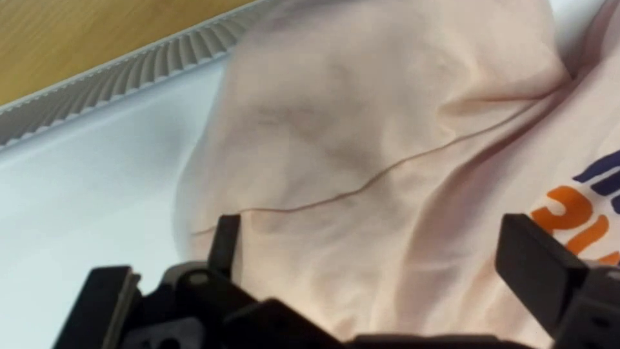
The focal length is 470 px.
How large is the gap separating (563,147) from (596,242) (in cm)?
6.3

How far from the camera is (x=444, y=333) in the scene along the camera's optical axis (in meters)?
0.221

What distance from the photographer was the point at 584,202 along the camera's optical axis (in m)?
0.227

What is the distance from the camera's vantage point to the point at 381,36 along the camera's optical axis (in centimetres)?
18.2

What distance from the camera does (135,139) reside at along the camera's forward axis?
18.1 centimetres

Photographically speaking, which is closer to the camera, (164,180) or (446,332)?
(164,180)

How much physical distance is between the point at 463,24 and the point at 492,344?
0.418 ft

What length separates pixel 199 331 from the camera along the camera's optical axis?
4.26 inches

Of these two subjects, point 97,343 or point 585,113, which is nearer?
point 97,343

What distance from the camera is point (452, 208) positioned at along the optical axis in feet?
0.675

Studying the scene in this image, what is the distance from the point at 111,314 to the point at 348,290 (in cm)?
12.8

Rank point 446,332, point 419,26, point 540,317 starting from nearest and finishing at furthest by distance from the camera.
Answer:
1. point 540,317
2. point 419,26
3. point 446,332

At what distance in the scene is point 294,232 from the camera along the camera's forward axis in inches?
7.79

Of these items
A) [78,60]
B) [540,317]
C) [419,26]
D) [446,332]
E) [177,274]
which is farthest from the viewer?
[78,60]

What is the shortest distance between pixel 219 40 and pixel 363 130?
79 millimetres

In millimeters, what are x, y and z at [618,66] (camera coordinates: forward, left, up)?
(195, -122, 43)

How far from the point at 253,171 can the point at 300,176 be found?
19 mm

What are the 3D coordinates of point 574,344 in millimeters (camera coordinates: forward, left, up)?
(87, -48, -31)

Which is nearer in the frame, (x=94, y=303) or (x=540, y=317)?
(x=94, y=303)

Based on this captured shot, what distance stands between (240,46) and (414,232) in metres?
0.109

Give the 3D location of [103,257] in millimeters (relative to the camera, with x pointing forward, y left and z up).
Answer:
(200, 89, -36)

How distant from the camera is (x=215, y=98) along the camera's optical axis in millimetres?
182

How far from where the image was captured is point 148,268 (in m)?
0.204
